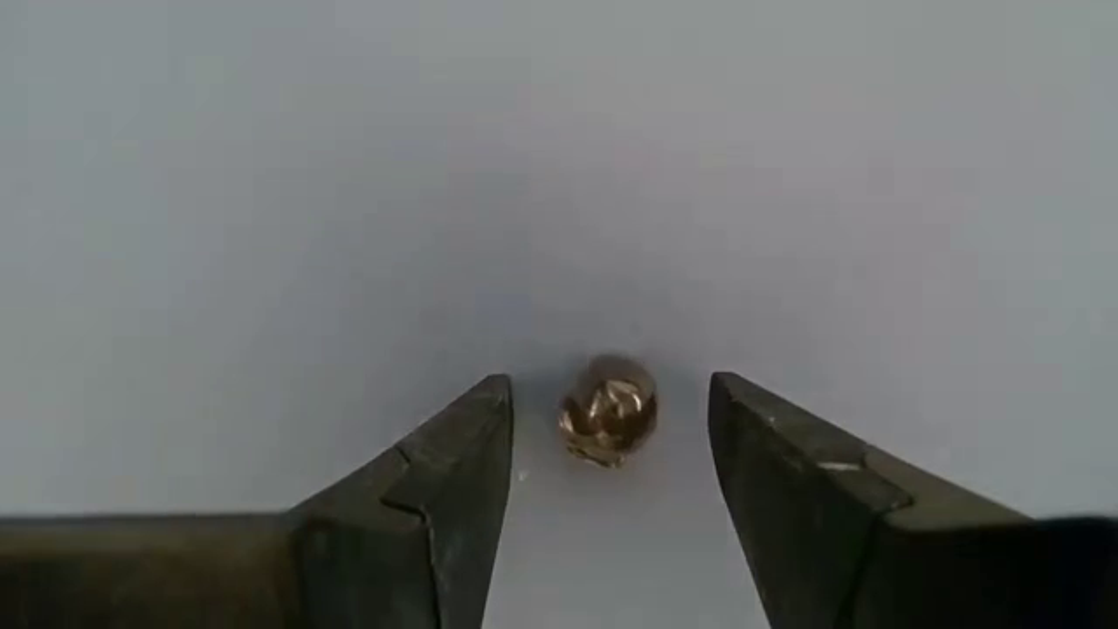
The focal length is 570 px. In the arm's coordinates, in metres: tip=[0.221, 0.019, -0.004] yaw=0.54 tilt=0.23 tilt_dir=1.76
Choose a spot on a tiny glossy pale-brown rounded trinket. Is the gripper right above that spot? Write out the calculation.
Tiny glossy pale-brown rounded trinket: at (607, 420)
Where the gripper would land: (611, 407)
Error right in the image ≈ -0.003 m
Error up in the image ≈ -0.001 m
Image right, in the arm's axes = (cos(yaw), sin(yaw)) = (cos(0.54), sin(0.54)) = (0.858, 0.514)
Image up, in the arm's axes = (-sin(yaw), cos(yaw)) = (-0.514, 0.858)
Move = error right × image right + error up × image up = -0.003 × (0.858, 0.514) + (-0.001) × (-0.514, 0.858) = (-0.002, -0.002) m
Target = tip + move = (0.221, 0.019) + (-0.002, -0.002) = (0.219, 0.017) m
Length of the move = √((-0.002)² + (-0.002)²) = 0.003 m
Lined up (within 0.02 m)? 0.003 < 0.02, so yes
